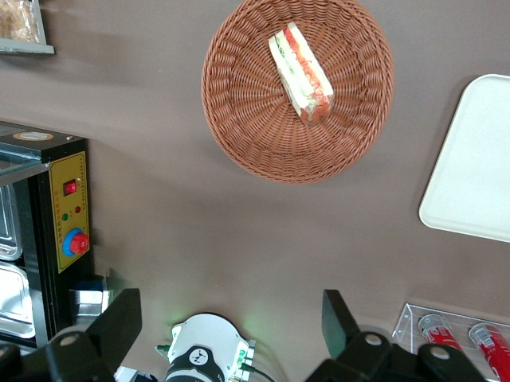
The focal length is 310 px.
If horizontal pixel positions are counted from the image's left edge, is the sandwich's value larger or smaller than the gripper's?
Larger.

Measuring the sandwich's sideways offset from the gripper along the camera's right-to-left axis, is it negative or positive?
Negative.

